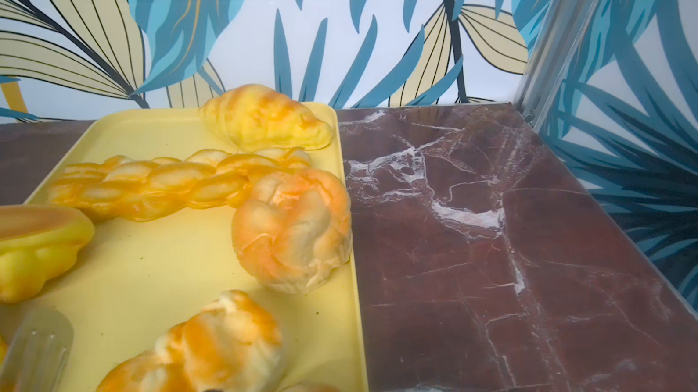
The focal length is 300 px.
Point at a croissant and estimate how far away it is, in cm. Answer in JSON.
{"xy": [253, 116], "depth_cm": 29.3}
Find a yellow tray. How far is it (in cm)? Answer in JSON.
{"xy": [151, 269], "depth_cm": 22.3}
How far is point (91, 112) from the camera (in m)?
0.388
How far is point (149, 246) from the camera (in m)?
0.237
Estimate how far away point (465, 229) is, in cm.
25.9
